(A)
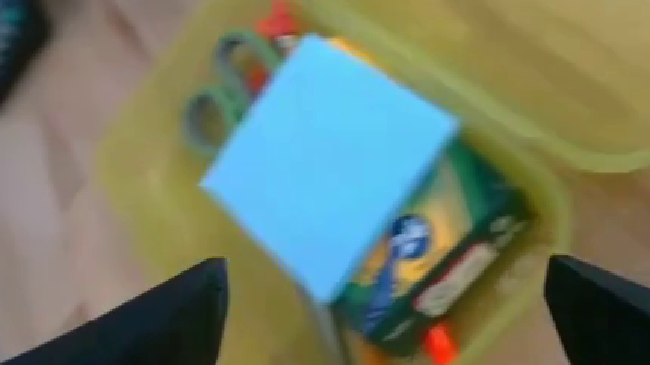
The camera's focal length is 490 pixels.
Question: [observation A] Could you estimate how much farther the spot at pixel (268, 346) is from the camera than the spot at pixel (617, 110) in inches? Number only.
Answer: 2.1

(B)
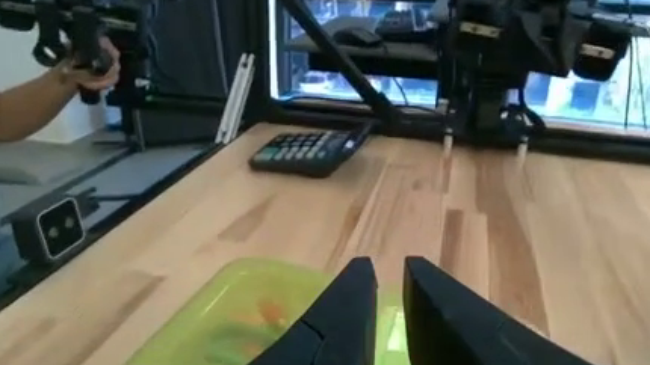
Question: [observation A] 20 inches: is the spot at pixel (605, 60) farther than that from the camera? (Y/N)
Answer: N

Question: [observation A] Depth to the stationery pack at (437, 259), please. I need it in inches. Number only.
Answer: 6.3

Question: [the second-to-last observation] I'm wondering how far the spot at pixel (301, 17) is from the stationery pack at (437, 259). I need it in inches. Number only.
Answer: 6.6

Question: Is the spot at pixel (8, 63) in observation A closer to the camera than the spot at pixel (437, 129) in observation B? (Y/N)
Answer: Y

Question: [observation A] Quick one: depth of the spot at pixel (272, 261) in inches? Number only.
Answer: 9.4

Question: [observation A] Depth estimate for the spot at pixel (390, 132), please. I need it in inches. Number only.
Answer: 6.6

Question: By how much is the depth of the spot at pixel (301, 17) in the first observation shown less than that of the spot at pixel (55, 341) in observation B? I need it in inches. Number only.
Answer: 2.9

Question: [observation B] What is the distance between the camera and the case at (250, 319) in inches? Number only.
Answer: 14.5

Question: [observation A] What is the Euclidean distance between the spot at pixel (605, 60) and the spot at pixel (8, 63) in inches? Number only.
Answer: 17.5

